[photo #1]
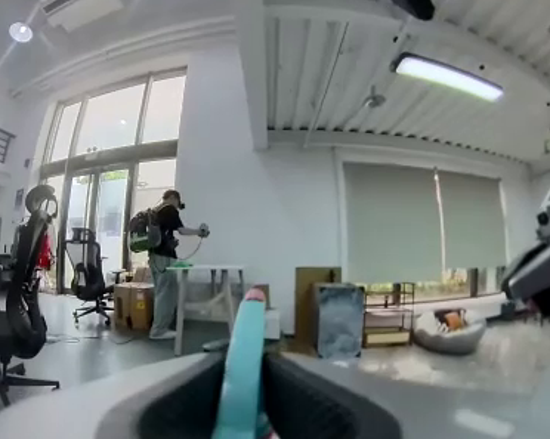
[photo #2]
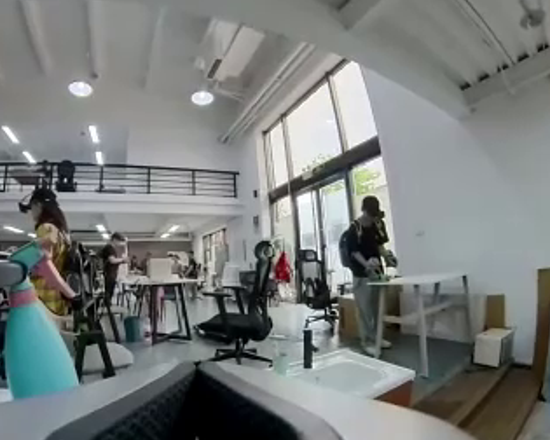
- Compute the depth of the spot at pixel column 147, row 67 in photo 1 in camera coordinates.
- 3.55 m
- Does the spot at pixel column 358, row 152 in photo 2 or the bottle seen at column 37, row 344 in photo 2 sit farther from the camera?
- the spot at pixel column 358, row 152 in photo 2
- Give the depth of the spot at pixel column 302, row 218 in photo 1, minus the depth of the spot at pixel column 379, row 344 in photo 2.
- 0.76 m
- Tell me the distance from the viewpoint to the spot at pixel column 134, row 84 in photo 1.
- 3.72 m
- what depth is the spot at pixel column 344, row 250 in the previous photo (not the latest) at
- 2.99 m
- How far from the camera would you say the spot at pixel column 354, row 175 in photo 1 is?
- 3.26 m
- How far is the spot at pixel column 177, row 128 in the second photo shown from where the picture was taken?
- 7.10 m
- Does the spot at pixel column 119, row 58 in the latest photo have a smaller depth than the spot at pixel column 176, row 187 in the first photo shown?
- no
